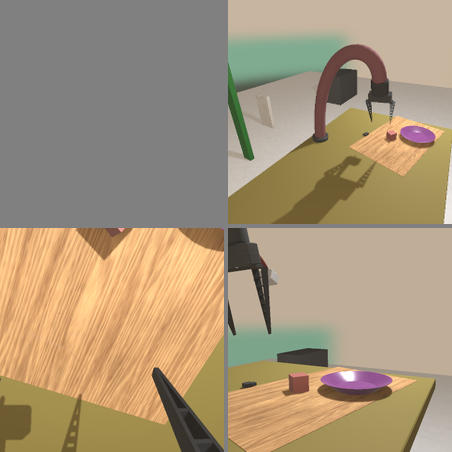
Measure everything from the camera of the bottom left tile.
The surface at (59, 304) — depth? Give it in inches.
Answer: Roughly 9.7 in from the viewpoint.
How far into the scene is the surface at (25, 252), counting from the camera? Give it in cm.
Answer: 22.3 cm from the camera.
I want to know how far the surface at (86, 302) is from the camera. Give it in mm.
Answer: 251 mm or so.
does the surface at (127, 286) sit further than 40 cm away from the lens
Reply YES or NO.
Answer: NO.
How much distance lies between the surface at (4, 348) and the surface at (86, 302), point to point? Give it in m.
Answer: 0.109 m
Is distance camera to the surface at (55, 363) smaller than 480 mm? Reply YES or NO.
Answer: YES.
